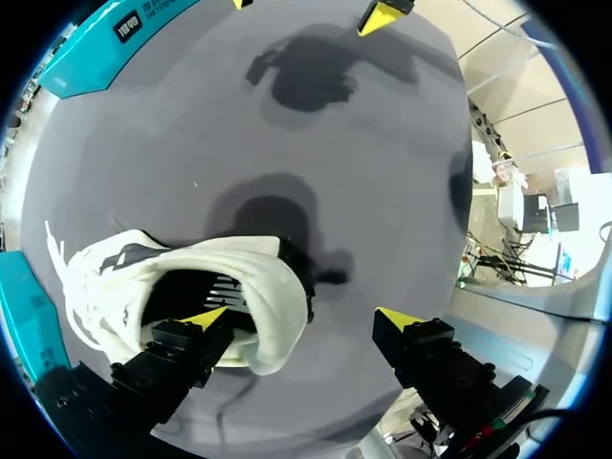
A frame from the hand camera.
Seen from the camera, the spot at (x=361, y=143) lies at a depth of 20.7 cm.
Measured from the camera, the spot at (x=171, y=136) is 17.2 cm away.
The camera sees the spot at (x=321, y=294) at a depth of 20.2 cm.
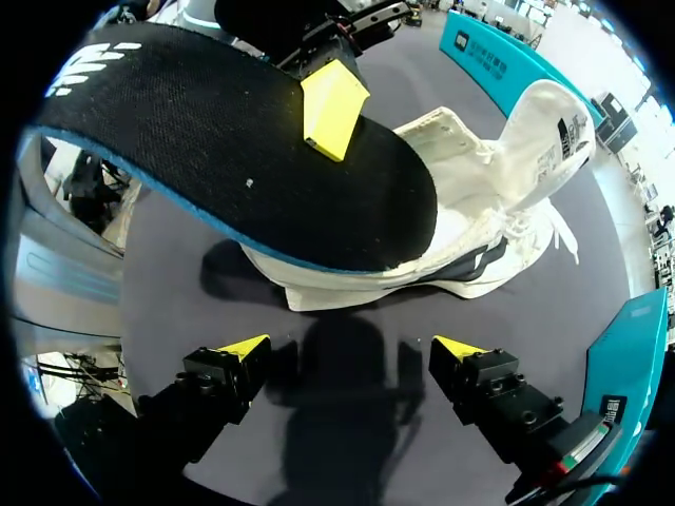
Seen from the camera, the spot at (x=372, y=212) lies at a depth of 8.0 cm.
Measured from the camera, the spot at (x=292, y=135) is 6.3 cm away.
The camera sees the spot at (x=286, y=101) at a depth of 6.2 cm.
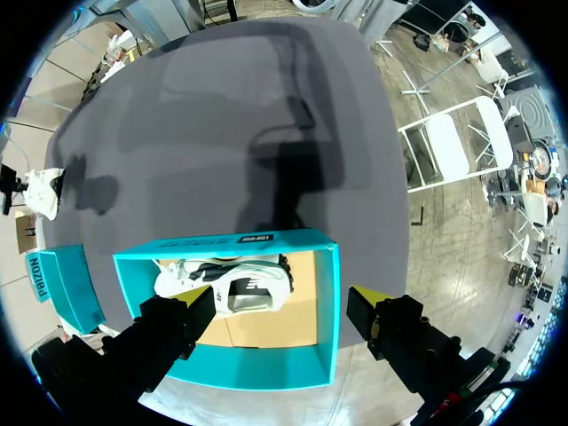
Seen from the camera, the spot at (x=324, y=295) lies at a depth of 30.3 cm.
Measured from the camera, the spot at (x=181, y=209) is 36.1 cm away.
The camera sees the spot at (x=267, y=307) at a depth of 27.3 cm.
